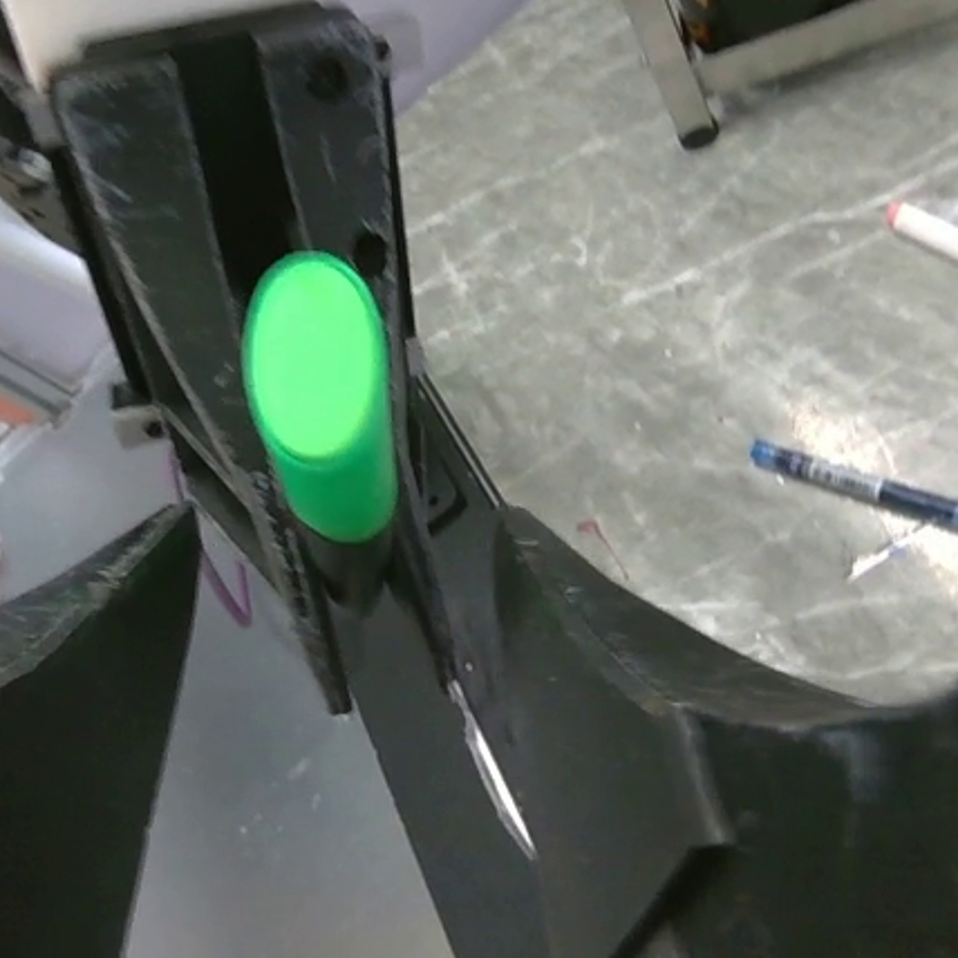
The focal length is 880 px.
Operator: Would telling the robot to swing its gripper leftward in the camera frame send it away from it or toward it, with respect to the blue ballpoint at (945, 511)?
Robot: Away from it.
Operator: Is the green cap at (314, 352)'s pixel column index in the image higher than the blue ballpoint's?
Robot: No.
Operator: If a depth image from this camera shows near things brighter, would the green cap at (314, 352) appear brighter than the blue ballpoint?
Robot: Yes.
